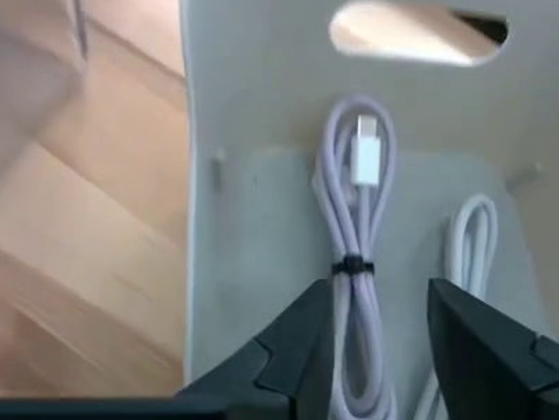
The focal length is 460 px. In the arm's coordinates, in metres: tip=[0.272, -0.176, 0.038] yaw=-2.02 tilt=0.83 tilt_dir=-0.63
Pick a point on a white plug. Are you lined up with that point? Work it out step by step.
White plug: at (367, 143)
Going straight down, the gripper lands at: (359, 336)
Gap right in the picture ≈ 0.000 m
Gap up in the picture ≈ 0.063 m
Picture right, in the arm's axes = (cos(yaw), sin(yaw)) = (cos(-2.02), sin(-2.02)) = (-0.434, -0.901)
Picture up, in the arm's axes = (-sin(yaw), cos(yaw)) = (0.901, -0.434)
Move = gap right × picture right + gap up × picture up = 0.000 × (-0.434, -0.901) + 0.063 × (0.901, -0.434) = (0.057, -0.027) m
Target = tip + move = (0.272, -0.176) + (0.057, -0.027) = (0.329, -0.203) m
Distance to move = √(0.057² + (-0.027)²) = 0.063 m
Lined up (within 0.02 m)? 0.063 ≥ 0.02, so no
